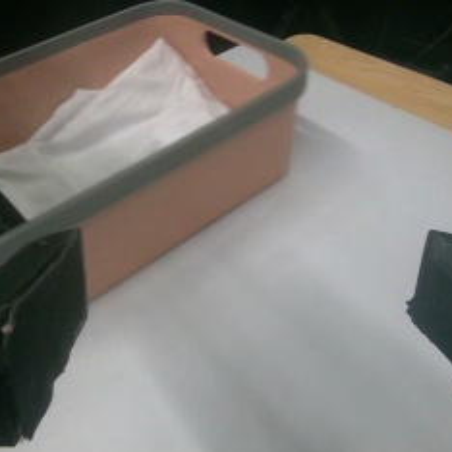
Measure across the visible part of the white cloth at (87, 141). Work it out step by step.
Real span ≈ 19.6 cm
Edge pixels: (5, 193), (195, 74)
Span in the image = √((195 - 5)² + (193 - 74)²) = 224 px
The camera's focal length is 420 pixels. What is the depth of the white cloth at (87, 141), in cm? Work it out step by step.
Depth = focal length · real span / span in the image = 420 · 19.6 / 224 = 36.8 cm
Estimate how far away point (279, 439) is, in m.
0.207
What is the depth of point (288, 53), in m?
0.293
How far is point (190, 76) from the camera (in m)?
0.386
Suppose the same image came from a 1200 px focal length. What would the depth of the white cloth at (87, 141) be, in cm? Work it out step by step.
Depth = focal length · real span / span in the image = 1200 · 19.6 / 224 = 105.0 cm
